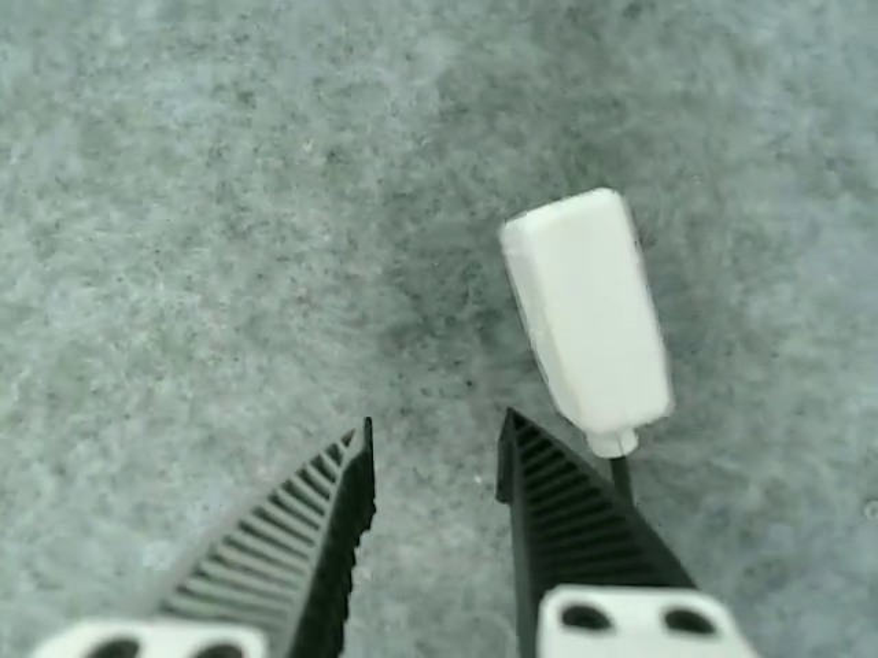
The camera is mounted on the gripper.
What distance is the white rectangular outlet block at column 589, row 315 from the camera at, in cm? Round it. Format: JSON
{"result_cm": 12}
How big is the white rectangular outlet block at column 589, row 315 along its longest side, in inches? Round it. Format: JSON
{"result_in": 2}
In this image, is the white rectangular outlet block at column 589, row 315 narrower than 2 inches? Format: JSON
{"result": true}
